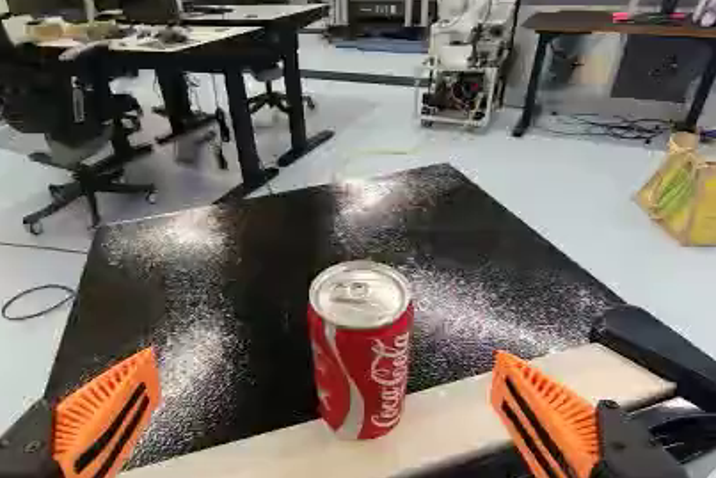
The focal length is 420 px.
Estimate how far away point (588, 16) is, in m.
2.512
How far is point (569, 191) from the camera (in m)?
2.149
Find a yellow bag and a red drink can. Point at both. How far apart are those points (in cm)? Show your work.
Yellow bag: at (700, 191), depth ≈ 164.7 cm
Red drink can: at (363, 361), depth ≈ 22.6 cm
Difference in the image plane ≈ 150.6 cm
Depth difference = 164.7 − 22.6 = 142.1 cm
Distance = √(difference in the image plane² + depth difference²) = √(150.6² + 142.1²) = 207.1 cm
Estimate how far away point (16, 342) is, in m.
1.469
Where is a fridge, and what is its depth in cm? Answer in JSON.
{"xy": [228, 290], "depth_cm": 41.1}
